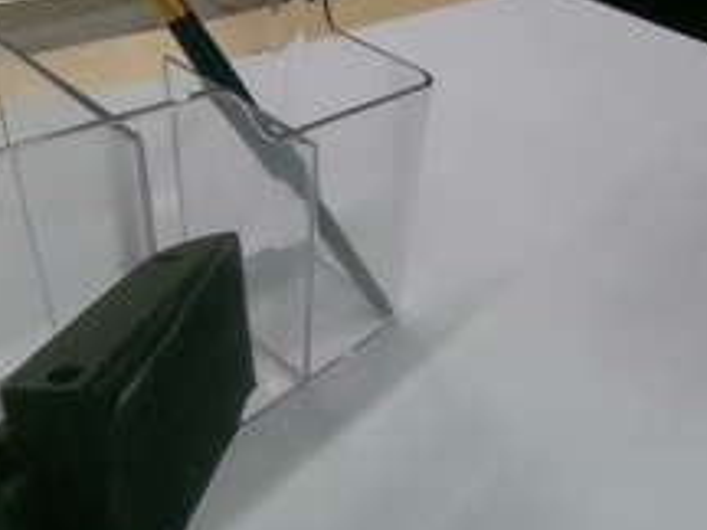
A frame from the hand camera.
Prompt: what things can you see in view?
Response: a clear plastic holder with dividers, a slim dark tool with a yellowish end, a white surface, some light wood and a black gripper part.

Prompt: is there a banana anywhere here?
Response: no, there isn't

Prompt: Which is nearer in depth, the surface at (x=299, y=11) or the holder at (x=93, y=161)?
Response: the holder at (x=93, y=161)

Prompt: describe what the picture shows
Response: a black gripper finger is in front of a clear divided holder on a white surface, with a long thin tool leaning inside one of its compartments.

